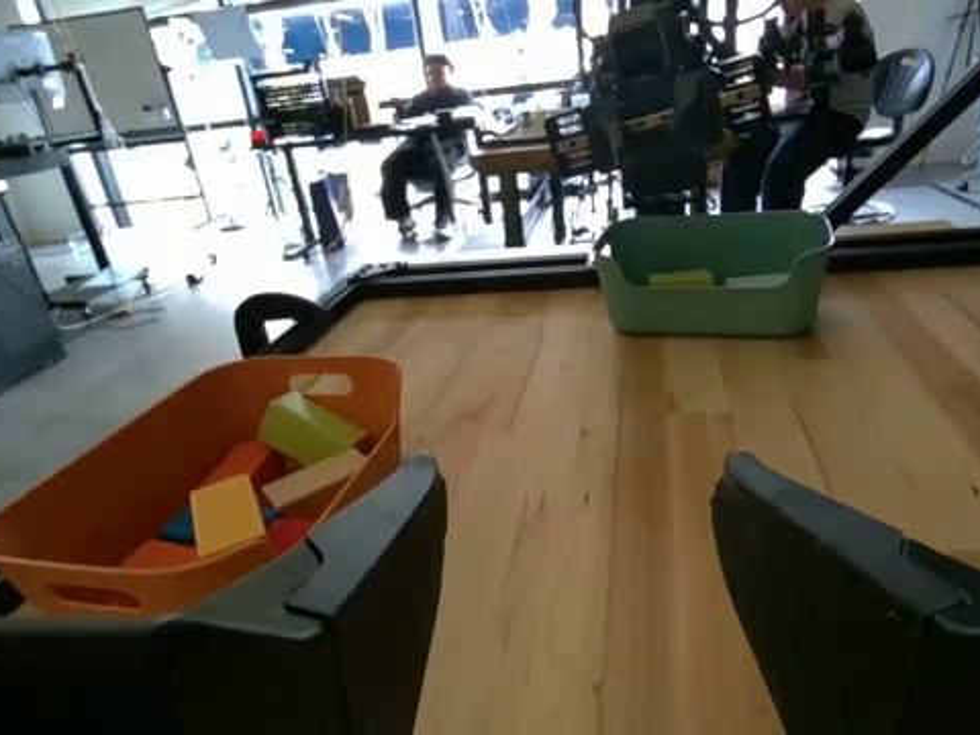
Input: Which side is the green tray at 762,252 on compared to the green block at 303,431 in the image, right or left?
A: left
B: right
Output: B: right
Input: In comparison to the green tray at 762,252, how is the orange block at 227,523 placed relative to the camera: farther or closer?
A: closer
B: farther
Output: A: closer
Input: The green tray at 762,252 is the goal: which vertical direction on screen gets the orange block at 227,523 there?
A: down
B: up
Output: B: up
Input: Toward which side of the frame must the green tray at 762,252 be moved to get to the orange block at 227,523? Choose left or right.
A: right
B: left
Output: B: left
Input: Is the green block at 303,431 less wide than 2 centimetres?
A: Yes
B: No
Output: B: No
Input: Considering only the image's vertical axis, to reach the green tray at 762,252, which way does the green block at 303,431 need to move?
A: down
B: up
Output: B: up
